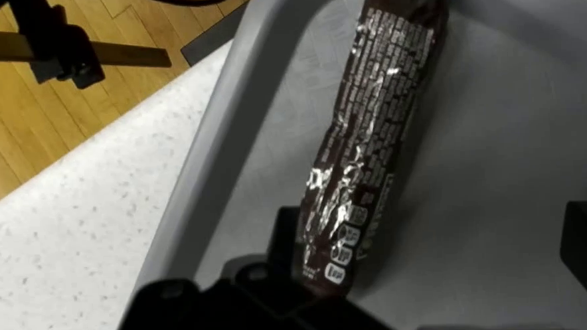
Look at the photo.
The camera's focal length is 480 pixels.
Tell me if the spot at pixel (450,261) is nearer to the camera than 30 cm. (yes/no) Yes.
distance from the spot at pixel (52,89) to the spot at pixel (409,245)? 122.4 cm.
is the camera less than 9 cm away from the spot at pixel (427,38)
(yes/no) No.
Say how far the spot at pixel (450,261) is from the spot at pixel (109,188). 16.2 cm.
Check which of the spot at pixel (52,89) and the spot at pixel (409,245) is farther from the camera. The spot at pixel (52,89).
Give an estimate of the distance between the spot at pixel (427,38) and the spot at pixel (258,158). 9.0 cm.
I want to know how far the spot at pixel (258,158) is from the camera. 21.6 cm.
